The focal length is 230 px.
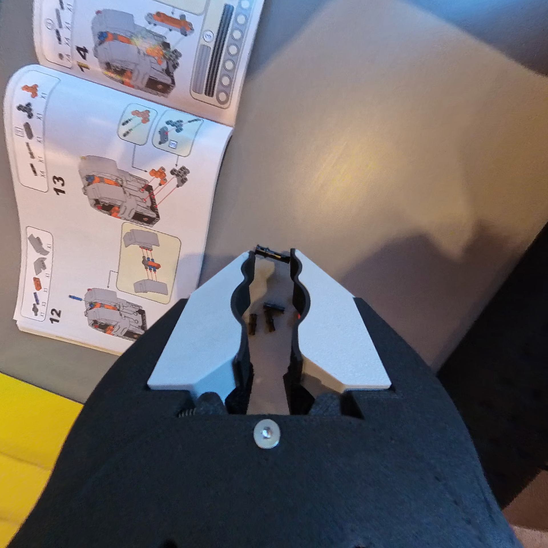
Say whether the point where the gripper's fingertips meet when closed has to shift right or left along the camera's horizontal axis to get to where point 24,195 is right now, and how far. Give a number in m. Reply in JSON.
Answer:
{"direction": "left", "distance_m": 0.164}

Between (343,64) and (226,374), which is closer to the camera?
(226,374)

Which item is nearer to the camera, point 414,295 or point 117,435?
point 117,435

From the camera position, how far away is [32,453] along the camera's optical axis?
145 mm

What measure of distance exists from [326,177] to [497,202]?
0.116 meters

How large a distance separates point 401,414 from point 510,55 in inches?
8.48

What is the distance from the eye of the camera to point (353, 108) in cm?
14.6

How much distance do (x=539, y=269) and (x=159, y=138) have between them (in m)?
0.255

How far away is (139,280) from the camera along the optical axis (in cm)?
16.8

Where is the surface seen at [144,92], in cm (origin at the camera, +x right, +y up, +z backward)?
(-8.0, 11.3, -14.3)

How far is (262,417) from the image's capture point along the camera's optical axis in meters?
0.053

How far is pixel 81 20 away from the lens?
0.133 m

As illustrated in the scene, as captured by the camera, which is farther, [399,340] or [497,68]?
[497,68]

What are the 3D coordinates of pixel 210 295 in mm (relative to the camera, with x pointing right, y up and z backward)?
(-27, -9, -96)

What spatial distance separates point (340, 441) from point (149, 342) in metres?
0.063

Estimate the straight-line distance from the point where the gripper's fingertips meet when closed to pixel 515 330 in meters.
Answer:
0.170

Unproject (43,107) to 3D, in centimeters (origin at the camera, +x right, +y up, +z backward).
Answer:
(-13.3, 9.6, -13.2)

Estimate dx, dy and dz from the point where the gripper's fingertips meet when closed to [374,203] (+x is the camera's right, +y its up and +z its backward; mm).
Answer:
(69, 34, -4)

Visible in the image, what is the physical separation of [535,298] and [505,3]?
0.178 meters

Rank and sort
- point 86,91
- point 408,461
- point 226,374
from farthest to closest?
point 86,91, point 226,374, point 408,461

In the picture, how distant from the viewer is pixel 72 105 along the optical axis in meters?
0.133

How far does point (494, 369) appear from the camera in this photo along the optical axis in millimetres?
158

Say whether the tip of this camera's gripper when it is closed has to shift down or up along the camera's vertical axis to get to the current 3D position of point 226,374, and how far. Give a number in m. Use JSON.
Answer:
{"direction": "down", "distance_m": 0.044}

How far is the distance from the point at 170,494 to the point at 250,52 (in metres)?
0.199

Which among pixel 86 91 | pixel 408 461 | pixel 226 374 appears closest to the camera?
pixel 408 461

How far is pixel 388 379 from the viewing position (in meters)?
0.064

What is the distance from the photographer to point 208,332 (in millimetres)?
79
